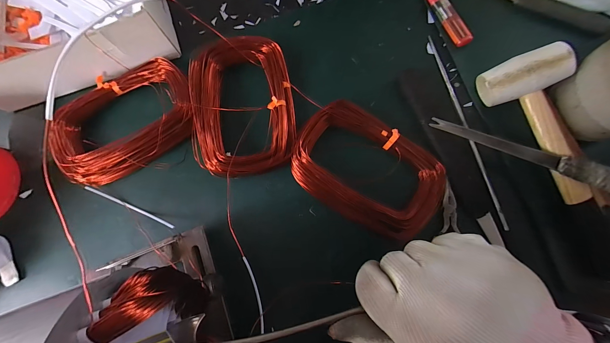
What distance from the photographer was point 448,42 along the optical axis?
347mm

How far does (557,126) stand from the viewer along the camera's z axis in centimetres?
28.5

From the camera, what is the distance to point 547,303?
0.16 metres

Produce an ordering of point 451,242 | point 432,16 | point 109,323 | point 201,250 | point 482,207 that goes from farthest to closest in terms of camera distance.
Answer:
1. point 432,16
2. point 482,207
3. point 201,250
4. point 451,242
5. point 109,323

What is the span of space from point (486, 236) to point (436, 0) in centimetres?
30.9

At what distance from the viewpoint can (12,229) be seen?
31.4cm

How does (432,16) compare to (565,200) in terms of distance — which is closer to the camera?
(565,200)

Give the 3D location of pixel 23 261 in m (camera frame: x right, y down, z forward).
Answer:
(-0.337, 0.108, 0.309)

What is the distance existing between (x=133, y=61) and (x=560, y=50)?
482 millimetres

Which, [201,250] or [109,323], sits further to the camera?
[201,250]

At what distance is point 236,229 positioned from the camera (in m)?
0.31

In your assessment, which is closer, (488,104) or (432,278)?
(432,278)

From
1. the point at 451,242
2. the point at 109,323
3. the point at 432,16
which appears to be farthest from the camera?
the point at 432,16

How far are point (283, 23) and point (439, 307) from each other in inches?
14.73

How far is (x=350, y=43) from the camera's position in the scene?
353 millimetres

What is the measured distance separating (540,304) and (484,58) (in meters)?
0.28

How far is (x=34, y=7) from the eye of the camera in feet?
1.09

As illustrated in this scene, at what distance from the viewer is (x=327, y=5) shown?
368mm

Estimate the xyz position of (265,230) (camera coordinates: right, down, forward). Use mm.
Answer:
(-48, 73, 315)

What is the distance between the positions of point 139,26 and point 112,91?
0.314ft

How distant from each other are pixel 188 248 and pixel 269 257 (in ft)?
0.30

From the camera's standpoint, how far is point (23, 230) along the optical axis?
316 mm

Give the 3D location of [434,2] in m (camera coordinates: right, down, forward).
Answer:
(0.173, -0.226, 0.344)
